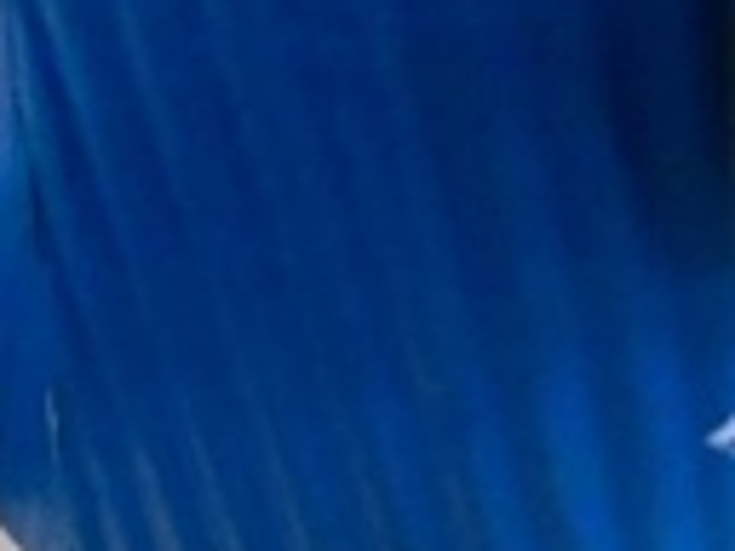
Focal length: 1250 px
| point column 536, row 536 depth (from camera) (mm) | 62 |
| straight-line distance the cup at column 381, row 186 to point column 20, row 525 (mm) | 35 |
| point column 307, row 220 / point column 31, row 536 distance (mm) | 31 |
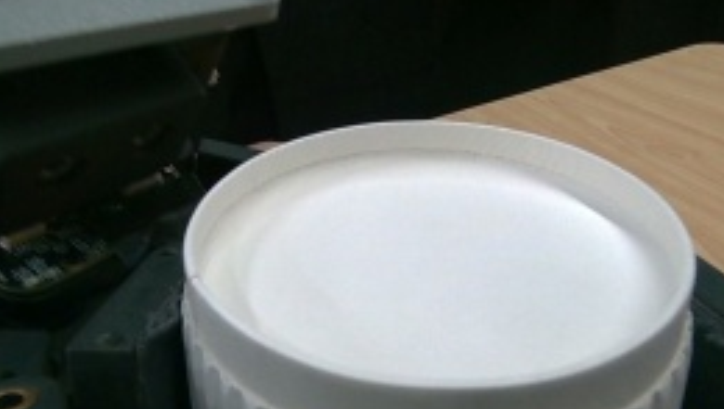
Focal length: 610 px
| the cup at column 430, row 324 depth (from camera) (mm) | 65 |
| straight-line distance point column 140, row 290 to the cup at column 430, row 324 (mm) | 40 |
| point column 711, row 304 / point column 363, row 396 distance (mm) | 50 |
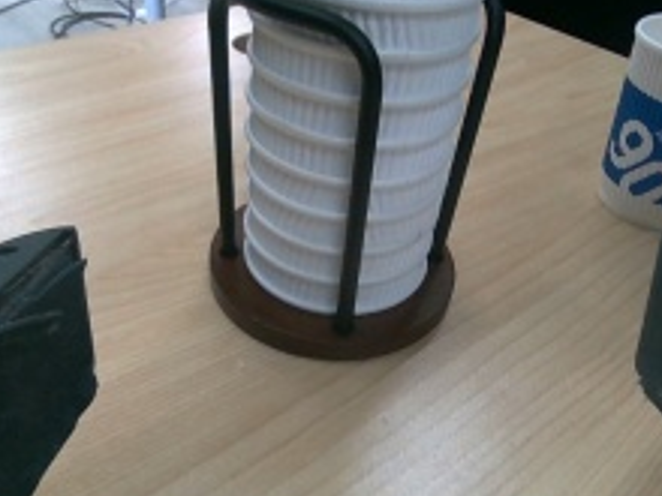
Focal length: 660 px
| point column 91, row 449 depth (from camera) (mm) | 213 |
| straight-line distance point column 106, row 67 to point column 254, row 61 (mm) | 270 |
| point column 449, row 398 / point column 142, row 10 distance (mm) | 2200 |
